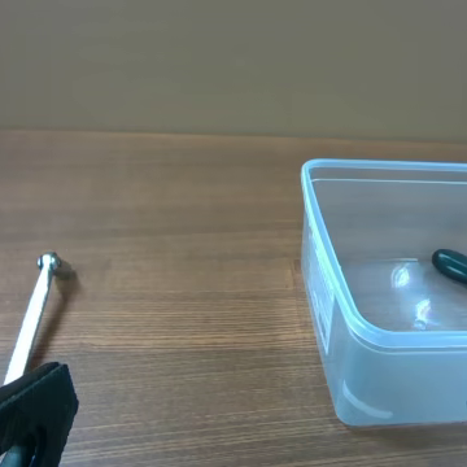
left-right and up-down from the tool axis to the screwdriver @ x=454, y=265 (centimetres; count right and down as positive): [15.8, 11.6]
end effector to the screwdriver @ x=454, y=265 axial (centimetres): 25.2
